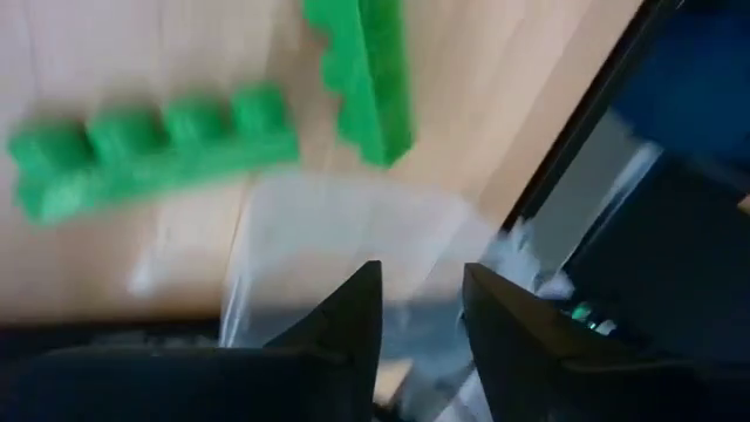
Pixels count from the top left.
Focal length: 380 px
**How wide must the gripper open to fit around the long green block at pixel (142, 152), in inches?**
About 1.7 in, judging by the image.

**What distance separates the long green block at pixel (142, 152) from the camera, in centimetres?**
Depth: 17.7 cm.

